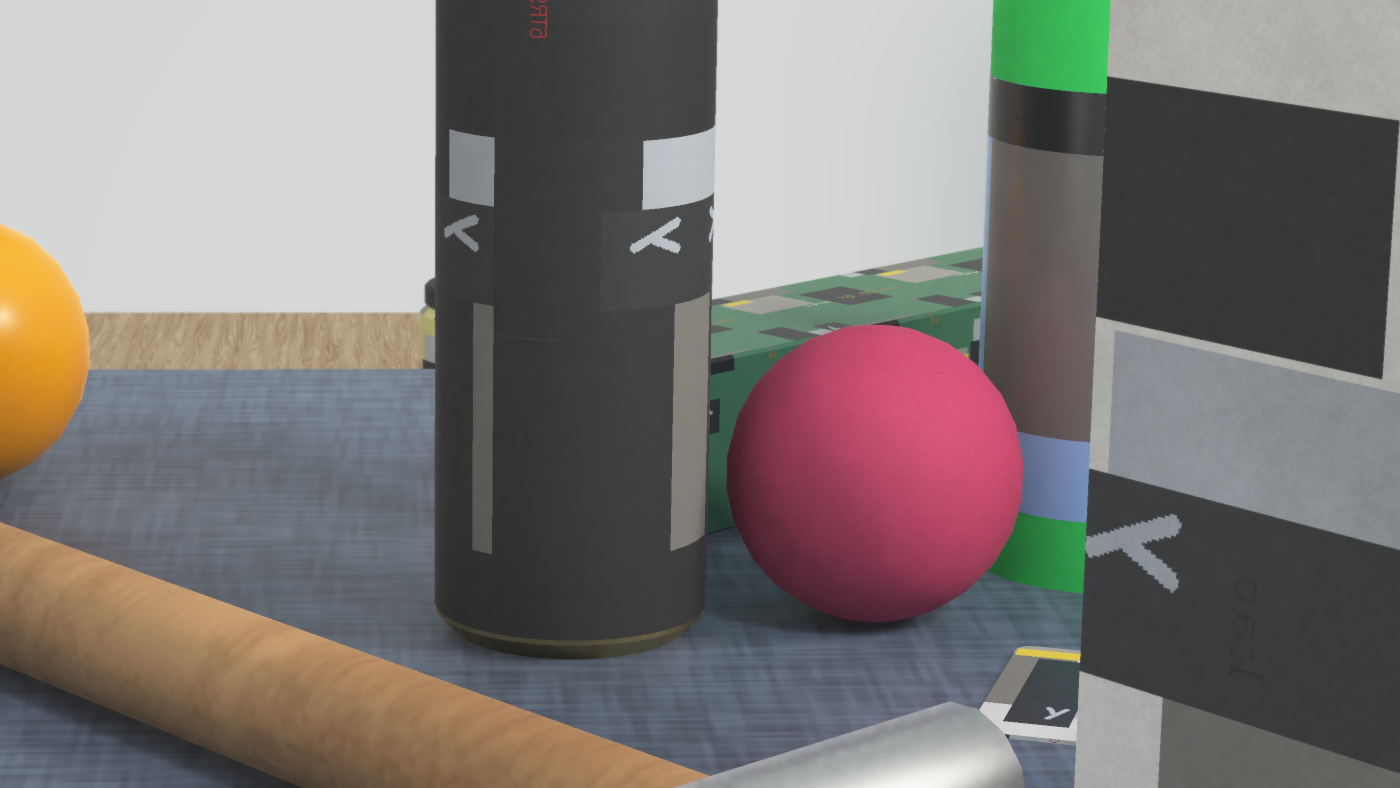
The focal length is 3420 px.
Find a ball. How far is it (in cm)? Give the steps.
Position in the image: (874, 473)
Edge pixels: (874, 325), (874, 622)
Span in the image = 622 - 325 = 297 px
True span ≈ 5.8 cm
Distance = focal length × true span / span in the image = 3420 × 5.8 / 297 = 66.8 cm
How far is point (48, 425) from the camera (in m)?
0.75
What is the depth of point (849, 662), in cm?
65.2
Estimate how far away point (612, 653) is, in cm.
65.1
